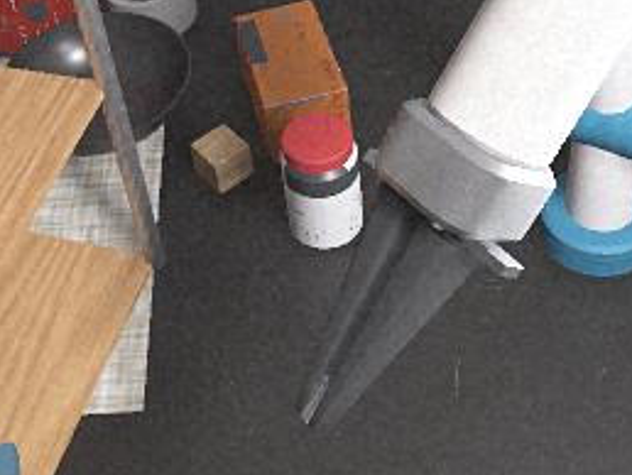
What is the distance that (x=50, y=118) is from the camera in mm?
830

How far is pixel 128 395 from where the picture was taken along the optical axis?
36.39 inches

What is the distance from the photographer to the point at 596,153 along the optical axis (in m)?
0.89

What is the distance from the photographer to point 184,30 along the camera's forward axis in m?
1.20

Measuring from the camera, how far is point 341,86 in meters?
1.02

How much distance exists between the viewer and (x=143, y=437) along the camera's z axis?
2.958ft

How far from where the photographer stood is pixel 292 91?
101.8 centimetres

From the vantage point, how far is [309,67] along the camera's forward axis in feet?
3.40

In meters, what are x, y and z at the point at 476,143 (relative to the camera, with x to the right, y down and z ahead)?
(0.061, -0.036, 0.469)

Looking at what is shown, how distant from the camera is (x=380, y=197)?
50.6 centimetres
